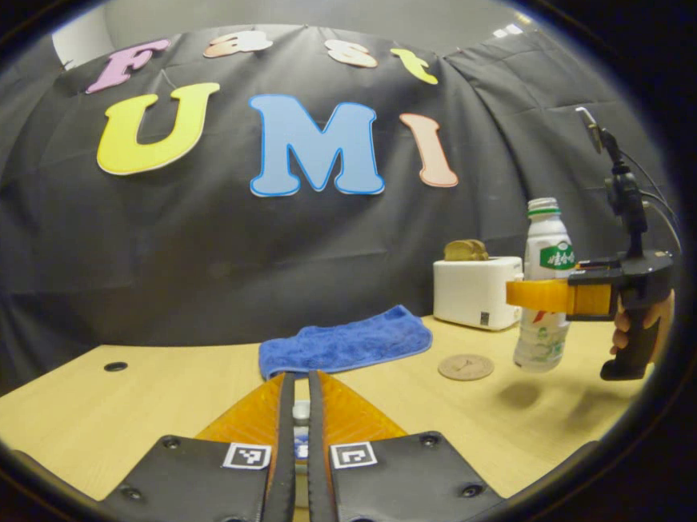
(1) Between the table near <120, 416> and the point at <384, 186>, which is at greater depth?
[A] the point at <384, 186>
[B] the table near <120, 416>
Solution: A
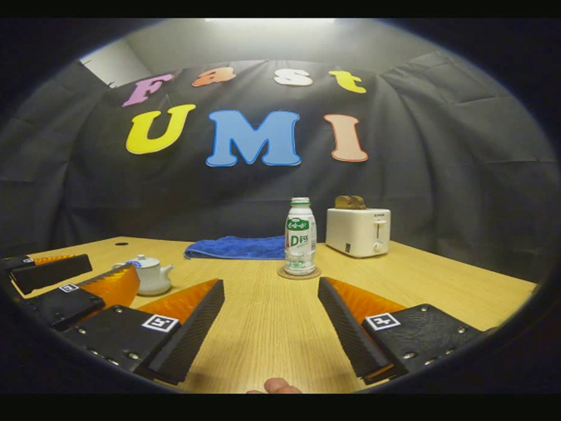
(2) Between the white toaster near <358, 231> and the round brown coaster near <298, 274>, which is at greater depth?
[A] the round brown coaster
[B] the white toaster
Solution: B
